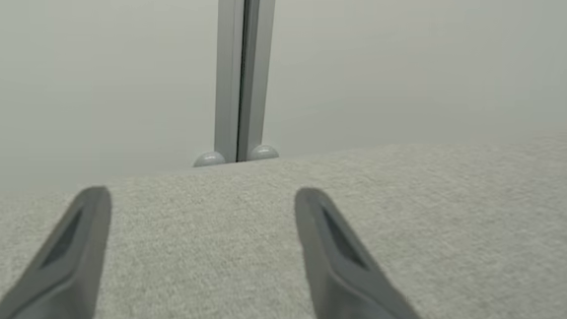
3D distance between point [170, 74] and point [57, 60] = 0.112 m.
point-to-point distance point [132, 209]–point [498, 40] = 0.613 m.
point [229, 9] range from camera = 0.498 m.
